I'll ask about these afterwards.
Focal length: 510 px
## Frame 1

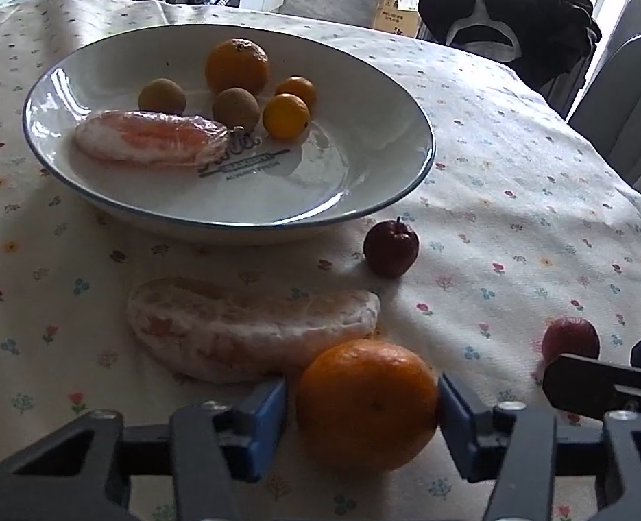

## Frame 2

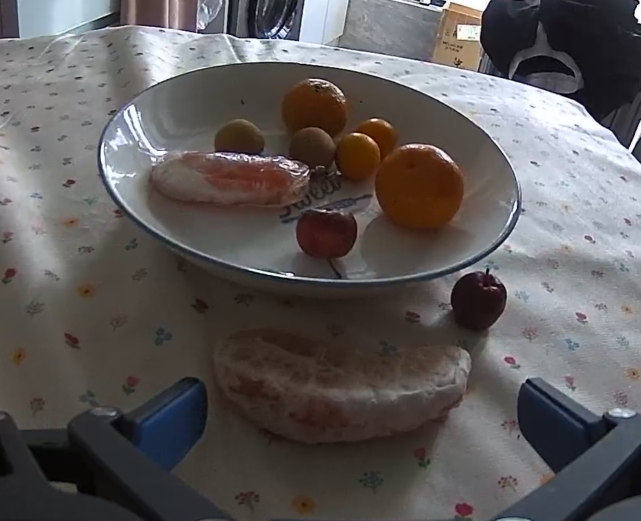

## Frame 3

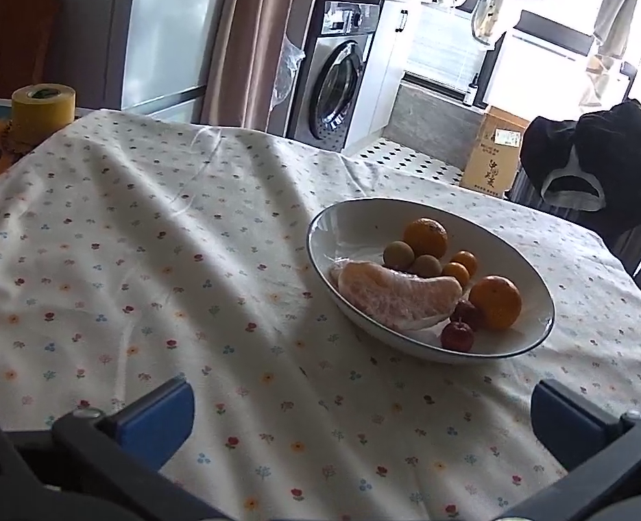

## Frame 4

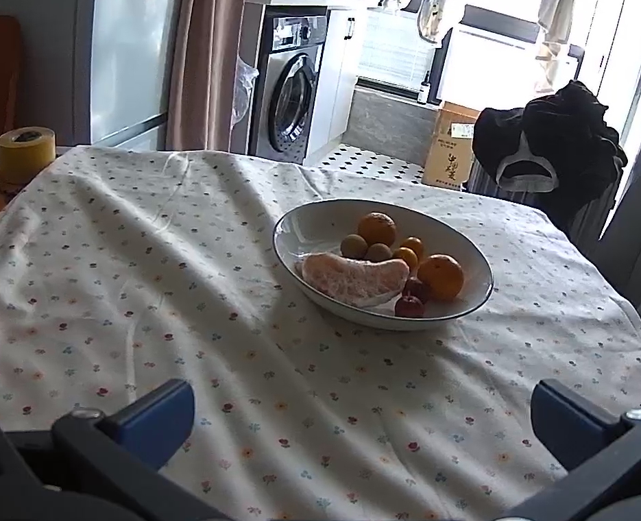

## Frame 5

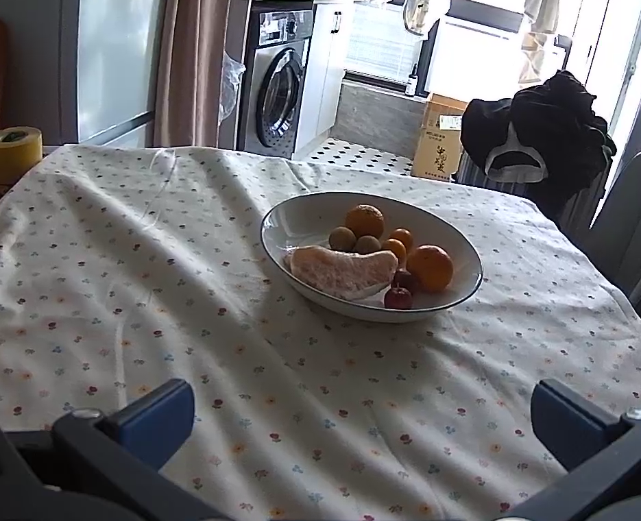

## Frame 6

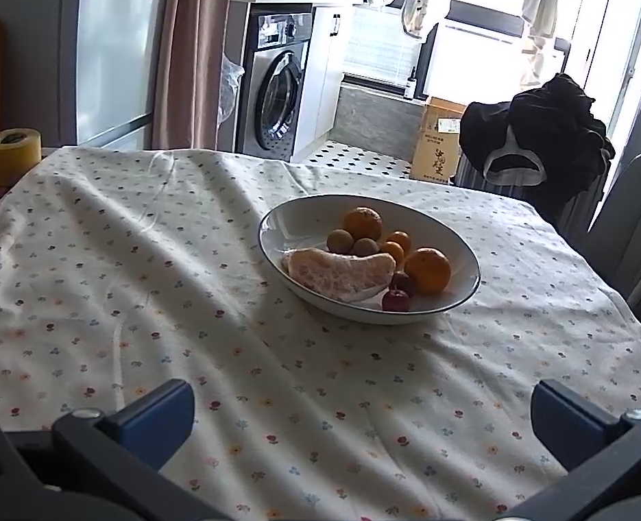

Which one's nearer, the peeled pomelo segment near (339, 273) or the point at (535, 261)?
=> peeled pomelo segment near (339, 273)
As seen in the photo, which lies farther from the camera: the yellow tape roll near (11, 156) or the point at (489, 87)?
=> point at (489, 87)
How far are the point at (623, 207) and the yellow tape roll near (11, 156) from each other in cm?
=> 129.8
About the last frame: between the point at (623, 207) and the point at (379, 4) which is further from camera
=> point at (379, 4)
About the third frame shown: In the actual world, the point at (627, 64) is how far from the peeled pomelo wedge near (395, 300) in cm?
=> 263.9
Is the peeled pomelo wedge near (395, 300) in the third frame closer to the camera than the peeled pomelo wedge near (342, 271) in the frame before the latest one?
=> Yes
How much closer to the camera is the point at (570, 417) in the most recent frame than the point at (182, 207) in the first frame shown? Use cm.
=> 11.0
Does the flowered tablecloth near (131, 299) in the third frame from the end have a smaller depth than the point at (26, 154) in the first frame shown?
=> No
